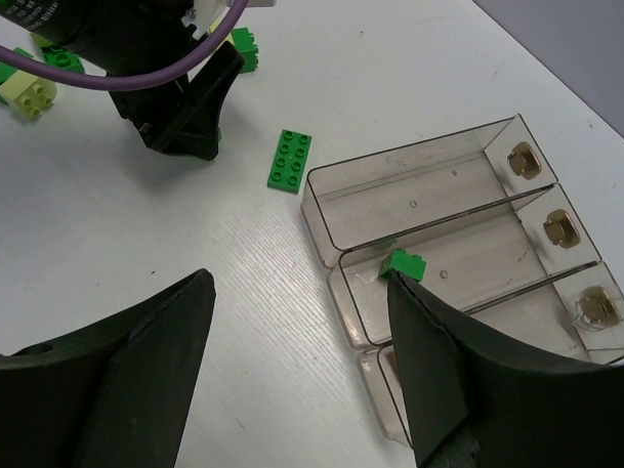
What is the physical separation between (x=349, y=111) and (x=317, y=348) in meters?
0.26

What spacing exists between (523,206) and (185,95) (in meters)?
0.34

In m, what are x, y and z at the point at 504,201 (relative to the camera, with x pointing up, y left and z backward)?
(0.030, -0.176, -0.362)

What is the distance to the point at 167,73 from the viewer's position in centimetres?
25.3

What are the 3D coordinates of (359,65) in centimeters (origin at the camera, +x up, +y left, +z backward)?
(19.7, -5.5, -46.6)

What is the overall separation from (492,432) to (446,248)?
1.171 feet

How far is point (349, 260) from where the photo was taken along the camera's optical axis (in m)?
0.36

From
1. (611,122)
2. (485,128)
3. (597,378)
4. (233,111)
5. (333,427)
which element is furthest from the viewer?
(611,122)

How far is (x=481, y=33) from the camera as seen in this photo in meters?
0.51

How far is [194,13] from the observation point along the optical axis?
0.27 meters

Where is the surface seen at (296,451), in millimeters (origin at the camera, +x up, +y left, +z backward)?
(-178, 13, -326)

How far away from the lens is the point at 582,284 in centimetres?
37.0

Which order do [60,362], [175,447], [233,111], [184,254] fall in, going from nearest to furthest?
[60,362], [175,447], [184,254], [233,111]

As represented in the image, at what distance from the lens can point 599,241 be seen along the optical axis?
431 mm

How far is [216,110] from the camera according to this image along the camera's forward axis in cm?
33.1

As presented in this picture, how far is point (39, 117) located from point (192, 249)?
20.4 cm

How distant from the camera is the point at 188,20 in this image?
276 millimetres

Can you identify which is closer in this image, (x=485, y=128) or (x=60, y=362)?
(x=60, y=362)

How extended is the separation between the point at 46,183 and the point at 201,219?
5.75 inches

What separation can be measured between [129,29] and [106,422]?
0.26m

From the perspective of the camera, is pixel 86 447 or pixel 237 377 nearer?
pixel 86 447

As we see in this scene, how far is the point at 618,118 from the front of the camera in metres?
0.48

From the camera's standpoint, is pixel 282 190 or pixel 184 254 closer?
pixel 184 254
